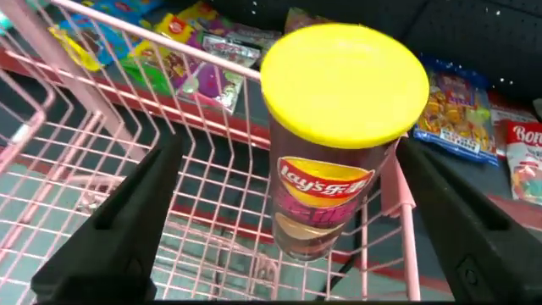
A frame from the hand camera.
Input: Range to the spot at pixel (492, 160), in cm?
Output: 48.0cm
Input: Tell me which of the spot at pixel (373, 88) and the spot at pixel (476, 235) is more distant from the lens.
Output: the spot at pixel (373, 88)
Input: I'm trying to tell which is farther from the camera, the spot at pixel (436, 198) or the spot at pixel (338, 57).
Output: the spot at pixel (338, 57)
